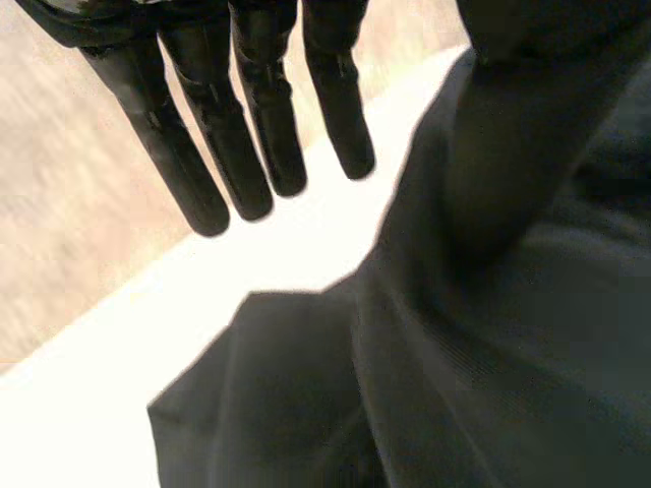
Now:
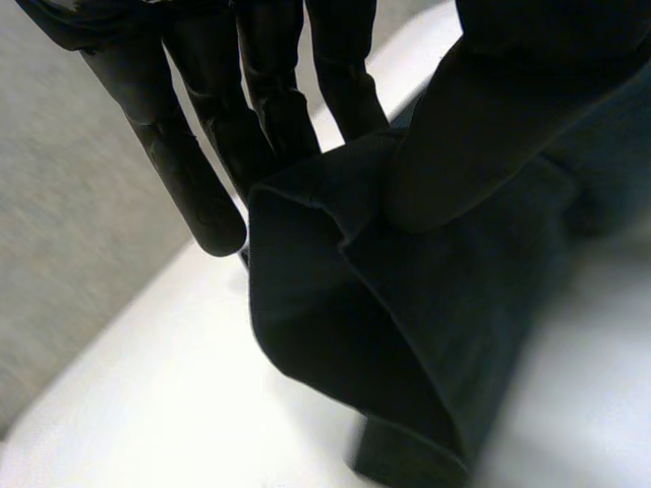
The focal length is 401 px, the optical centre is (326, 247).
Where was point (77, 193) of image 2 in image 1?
[23, 183]
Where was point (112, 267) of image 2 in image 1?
[54, 280]
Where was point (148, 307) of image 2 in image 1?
[92, 340]
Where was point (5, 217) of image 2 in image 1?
out of view
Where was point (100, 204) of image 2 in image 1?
[51, 201]
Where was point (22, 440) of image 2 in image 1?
out of view
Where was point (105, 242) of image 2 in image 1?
[50, 248]
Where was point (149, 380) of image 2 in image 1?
[79, 468]
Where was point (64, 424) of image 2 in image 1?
out of view
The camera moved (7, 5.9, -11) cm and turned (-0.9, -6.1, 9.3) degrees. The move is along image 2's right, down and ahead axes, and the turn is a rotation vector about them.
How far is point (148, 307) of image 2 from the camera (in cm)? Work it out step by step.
Match in image 1: (92, 340)
Lens distortion: small
With the camera's turn undone = (92, 340) rotated by (0.9, 6.1, -9.3) degrees = (163, 360)
Parallax in y = 360 − 307 = 53 px
Pixels from centre = 360 − 247 = 113 px
Depth = (focal length × move down − pixels from centre × move ahead) ÷ parallax = (401 × 5.9 − 113 × (-11)) ÷ 53 = (2365.9 − (-1243)) ÷ 53 = 3608.9 ÷ 53 = 68.1 cm
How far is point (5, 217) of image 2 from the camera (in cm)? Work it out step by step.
Match in image 1: out of view, so can't triangulate
Estimated depth ≈ 61.9 cm
